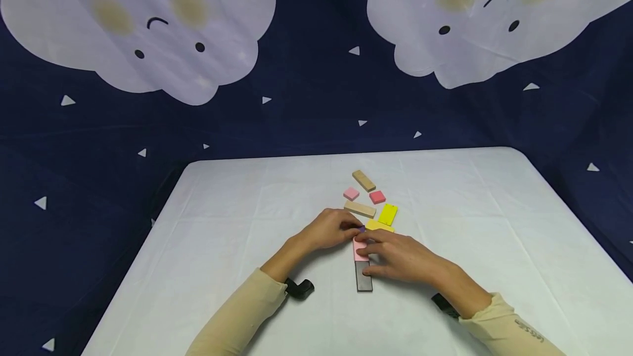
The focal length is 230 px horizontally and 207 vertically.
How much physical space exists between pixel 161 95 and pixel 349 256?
62.7cm

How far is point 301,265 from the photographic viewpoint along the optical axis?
500mm

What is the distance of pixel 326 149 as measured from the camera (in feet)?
2.37

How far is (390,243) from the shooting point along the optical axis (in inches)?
16.46

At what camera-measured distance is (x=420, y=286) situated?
44.2 centimetres

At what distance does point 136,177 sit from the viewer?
63.0cm

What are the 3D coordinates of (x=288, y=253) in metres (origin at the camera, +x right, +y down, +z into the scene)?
(-0.049, 0.155, 0.434)

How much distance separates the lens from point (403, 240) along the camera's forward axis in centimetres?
43.4

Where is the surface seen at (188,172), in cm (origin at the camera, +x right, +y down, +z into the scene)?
(-39.3, -2.2, 72.4)

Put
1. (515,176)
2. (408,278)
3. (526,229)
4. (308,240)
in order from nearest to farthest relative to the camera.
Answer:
1. (408,278)
2. (308,240)
3. (526,229)
4. (515,176)

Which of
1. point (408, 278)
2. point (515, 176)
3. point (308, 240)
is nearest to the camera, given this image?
point (408, 278)

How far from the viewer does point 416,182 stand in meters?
0.62

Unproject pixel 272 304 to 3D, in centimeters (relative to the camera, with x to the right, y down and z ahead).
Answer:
(-7.2, 23.7, 39.4)

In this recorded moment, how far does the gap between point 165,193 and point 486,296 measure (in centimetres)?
77.0

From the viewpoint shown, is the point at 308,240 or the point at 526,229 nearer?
the point at 308,240

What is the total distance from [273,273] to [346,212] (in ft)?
0.65

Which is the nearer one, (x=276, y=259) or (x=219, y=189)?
(x=276, y=259)

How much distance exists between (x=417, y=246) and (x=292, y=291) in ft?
0.81

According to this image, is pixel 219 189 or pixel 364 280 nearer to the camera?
pixel 364 280

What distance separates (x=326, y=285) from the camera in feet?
1.54

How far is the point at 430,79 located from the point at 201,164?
687 mm

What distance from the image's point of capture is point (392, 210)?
558mm

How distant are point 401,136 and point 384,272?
16.75 inches
